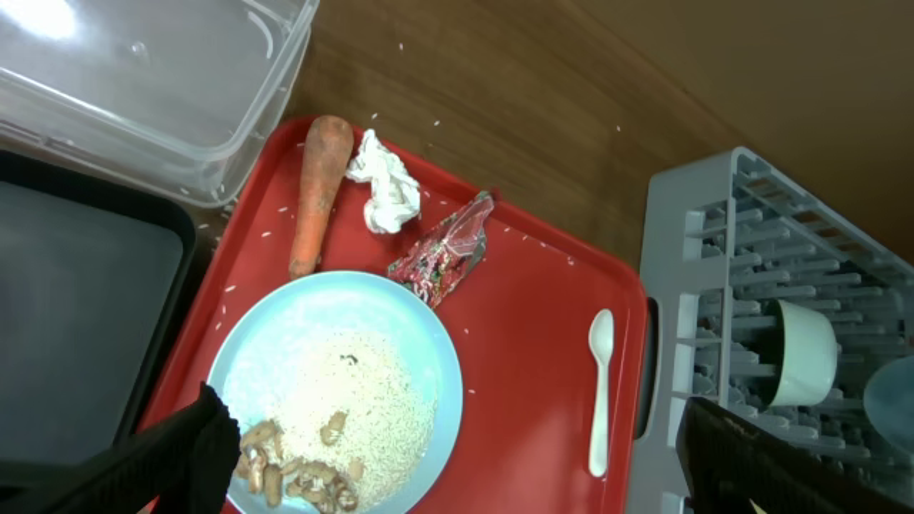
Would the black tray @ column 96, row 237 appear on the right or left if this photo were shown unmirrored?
left
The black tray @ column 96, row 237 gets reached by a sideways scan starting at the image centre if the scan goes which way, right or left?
left
